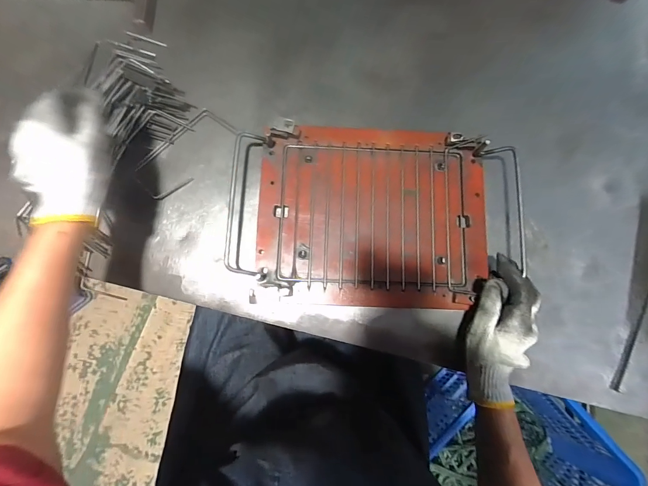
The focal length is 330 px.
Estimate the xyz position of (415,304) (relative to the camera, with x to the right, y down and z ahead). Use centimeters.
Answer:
(11.7, 7.9, 42.6)

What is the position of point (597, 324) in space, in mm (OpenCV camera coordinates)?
(358, 107, 438)

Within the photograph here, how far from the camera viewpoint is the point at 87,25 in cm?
48.8

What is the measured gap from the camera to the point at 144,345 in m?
1.081

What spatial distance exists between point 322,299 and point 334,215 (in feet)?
0.362

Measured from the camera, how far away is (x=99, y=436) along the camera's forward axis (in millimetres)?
1017

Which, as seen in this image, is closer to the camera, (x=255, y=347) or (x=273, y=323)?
(x=273, y=323)

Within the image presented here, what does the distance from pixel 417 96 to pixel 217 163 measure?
1.052 feet

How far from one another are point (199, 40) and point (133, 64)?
0.336 feet

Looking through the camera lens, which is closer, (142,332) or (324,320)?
(324,320)

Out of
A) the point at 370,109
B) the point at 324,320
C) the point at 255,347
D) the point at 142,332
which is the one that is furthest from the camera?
the point at 142,332

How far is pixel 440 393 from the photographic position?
3.185 ft

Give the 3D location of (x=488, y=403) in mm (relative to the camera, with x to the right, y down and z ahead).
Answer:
(184, 180, 374)

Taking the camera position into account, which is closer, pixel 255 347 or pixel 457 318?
pixel 457 318

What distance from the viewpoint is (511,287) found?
38.6 centimetres

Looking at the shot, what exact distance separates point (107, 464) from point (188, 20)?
1.209 meters

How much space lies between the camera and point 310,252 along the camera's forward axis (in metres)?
0.433

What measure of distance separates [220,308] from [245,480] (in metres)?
0.223

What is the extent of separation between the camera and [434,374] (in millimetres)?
1044

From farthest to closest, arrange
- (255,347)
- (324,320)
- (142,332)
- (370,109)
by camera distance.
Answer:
1. (142,332)
2. (255,347)
3. (370,109)
4. (324,320)

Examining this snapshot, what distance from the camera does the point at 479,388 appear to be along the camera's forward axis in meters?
0.380

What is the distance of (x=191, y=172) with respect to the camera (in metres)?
0.461

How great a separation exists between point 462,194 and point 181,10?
1.619ft
